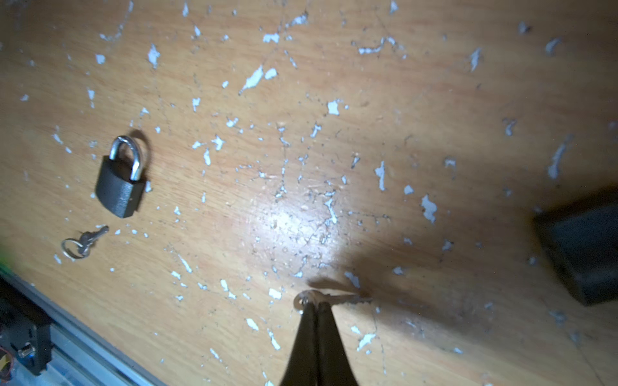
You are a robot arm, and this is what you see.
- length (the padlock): 52 mm
